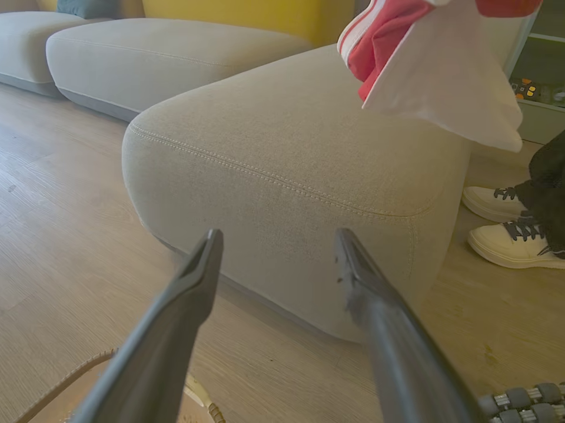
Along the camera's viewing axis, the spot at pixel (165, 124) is 48.0 centimeters out.
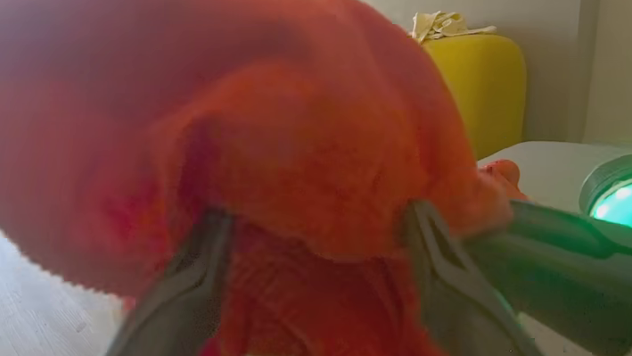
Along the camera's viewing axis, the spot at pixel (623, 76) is 145.5 centimeters out.
